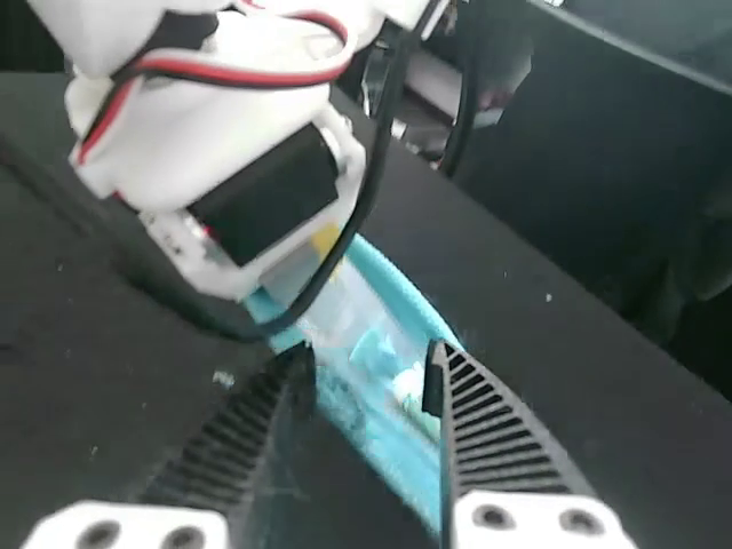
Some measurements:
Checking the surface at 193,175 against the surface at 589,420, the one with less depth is the surface at 193,175.
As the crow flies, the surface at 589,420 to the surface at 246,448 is 31.2 cm.
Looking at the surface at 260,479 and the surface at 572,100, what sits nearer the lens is the surface at 260,479.
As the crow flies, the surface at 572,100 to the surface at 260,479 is 66.1 cm.
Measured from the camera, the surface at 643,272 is 68.3 cm away.
